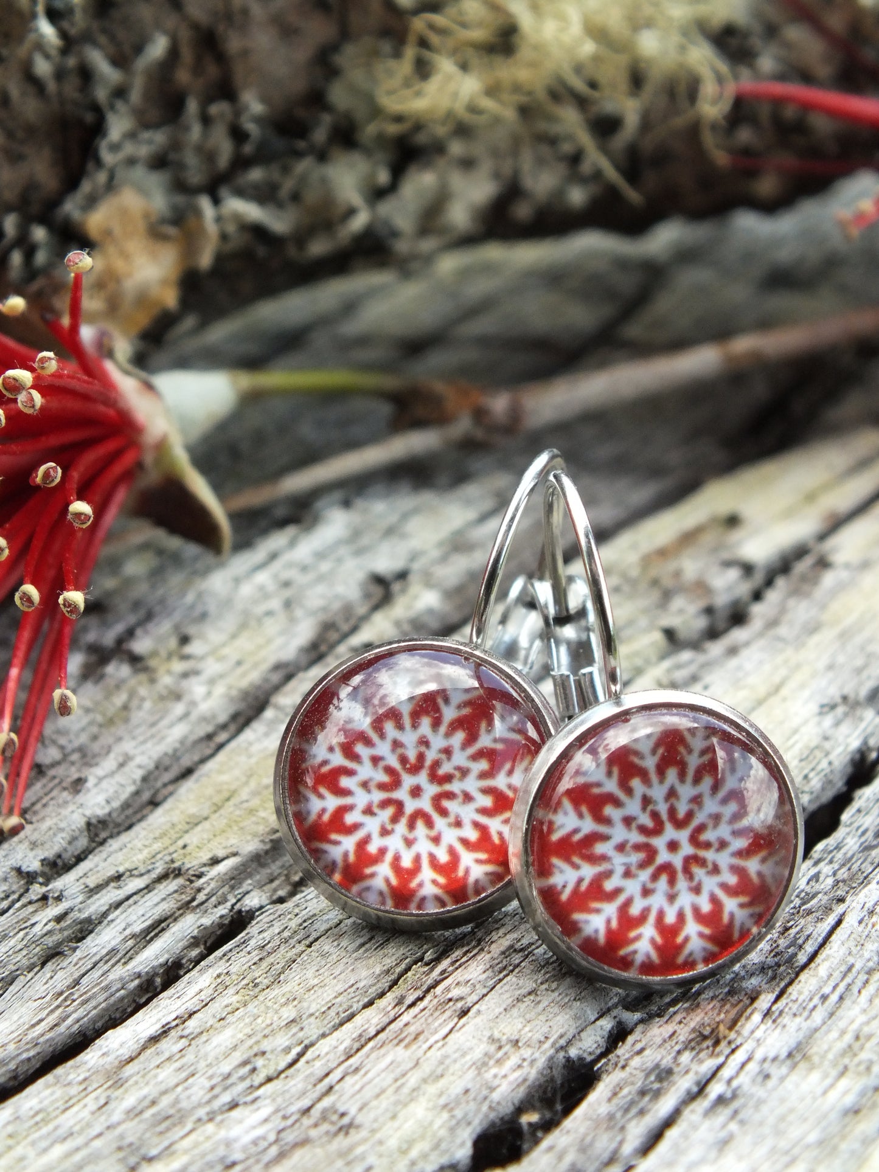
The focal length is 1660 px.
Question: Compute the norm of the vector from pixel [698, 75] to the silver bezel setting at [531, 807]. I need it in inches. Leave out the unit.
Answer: 2.6

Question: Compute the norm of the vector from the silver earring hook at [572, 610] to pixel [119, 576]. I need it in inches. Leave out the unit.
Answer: 1.3

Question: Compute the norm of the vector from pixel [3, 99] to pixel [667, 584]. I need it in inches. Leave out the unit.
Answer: 1.9

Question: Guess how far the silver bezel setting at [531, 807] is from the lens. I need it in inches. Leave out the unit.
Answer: 3.0

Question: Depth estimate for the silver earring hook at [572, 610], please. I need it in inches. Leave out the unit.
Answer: 3.4

